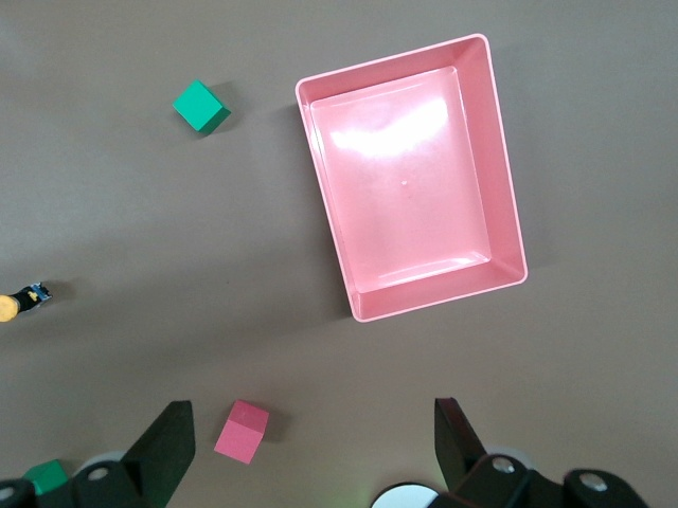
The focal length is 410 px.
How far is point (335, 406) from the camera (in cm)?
68.9
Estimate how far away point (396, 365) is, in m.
0.675
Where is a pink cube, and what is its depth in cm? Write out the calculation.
Pixel: (241, 436)
Endpoints: (226, 424), (260, 440)
Span in the image = sqrt((260 - 226)^2 + (440 - 424)^2) = 38 px
Actual span ≈ 5.9 cm
Depth = focal length * actual span / span in the image = 410 * 5.9 / 38 = 63.7 cm
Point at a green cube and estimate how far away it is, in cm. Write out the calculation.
Pixel: (201, 108)
Endpoints: (187, 121), (213, 95)
Span in the image = sqrt((213 - 187)^2 + (121 - 95)^2) = 37 px
Actual span ≈ 5.0 cm
Depth = focal length * actual span / span in the image = 410 * 5.0 / 37 = 55.4 cm
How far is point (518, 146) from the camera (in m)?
0.607
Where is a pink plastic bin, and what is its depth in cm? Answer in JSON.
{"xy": [406, 131], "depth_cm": 60.0}
